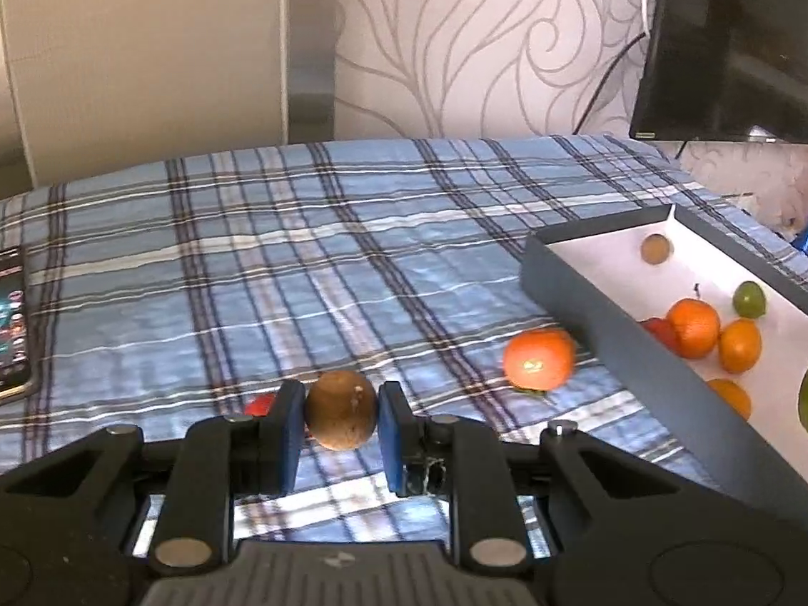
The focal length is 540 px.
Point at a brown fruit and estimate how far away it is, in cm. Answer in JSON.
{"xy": [341, 400], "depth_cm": 14.0}
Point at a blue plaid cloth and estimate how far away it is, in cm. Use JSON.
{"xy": [194, 283], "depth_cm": 34.6}
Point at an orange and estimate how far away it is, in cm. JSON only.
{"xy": [539, 357], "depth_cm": 25.7}
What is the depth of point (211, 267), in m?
0.363
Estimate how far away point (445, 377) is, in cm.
28.3
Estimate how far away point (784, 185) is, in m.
1.059
